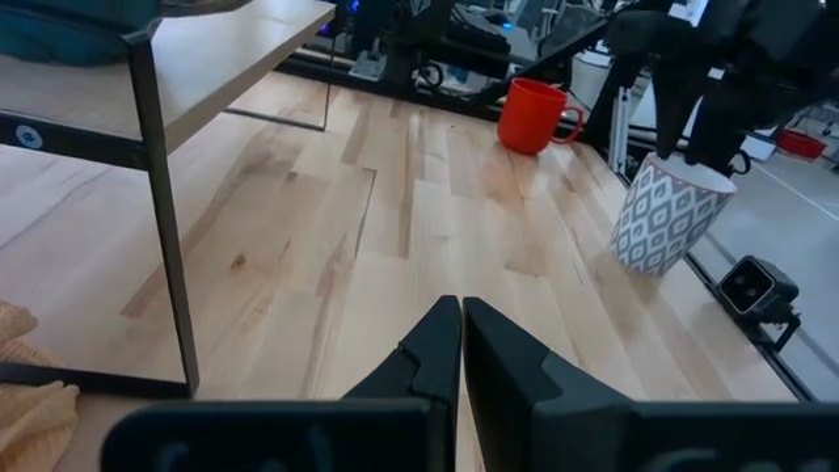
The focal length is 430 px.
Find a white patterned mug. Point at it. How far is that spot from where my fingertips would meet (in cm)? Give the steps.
Where the fingertips would meet: pixel (462, 315), depth ~ 11.0 cm
White patterned mug: pixel (666, 214), depth ~ 43.2 cm
Ahead = object depth - fingertip depth = 43.2 - 11.0 = 32.2 cm
Right of the fingertips ~ 23.9 cm
Down from the fingertips ~ -4.6 cm
Total distance = sqrt(ahead**2 + right**2 + down**2) = sqrt(32.2**2 + 23.9**2 + (-4.6)**2) = 40.4 cm
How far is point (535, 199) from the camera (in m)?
0.572
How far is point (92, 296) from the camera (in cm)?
27.1
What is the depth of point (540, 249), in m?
0.467
